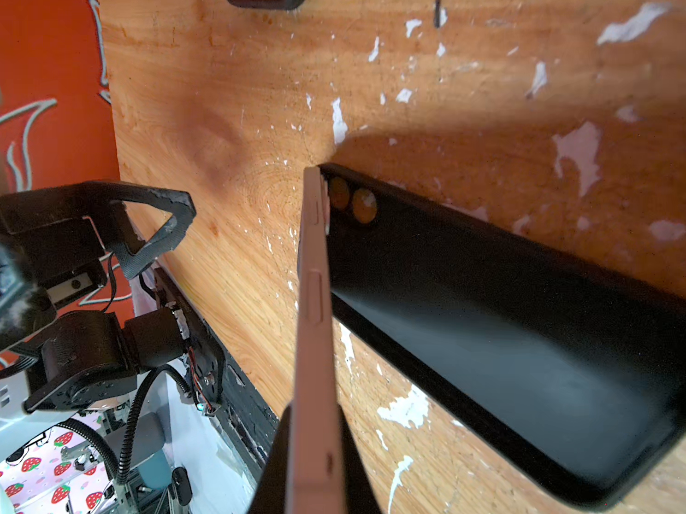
[request] Quick one: depth of the spot at pixel (x=232, y=366)? Report lengths in cm. Digits only.
[reply] 32.5
[request] How far away from the viewer does the spot at pixel (x=320, y=310) sit? Report lengths in cm. Digits only.
[reply] 8.4
[request] From where this photo was taken, how far away is the spot at pixel (x=285, y=189)? Report lengths in cm. Digits only.
[reply] 19.3
[request] I need to know if the spot at pixel (x=263, y=165) is closer than 10 centimeters to the camera. Return a boolean.
[reply] False
[request] What's the spatial distance between the spot at pixel (x=320, y=310) and the spot at pixel (x=588, y=311)? Report lengths in cm. Digits only.
[reply] 7.9
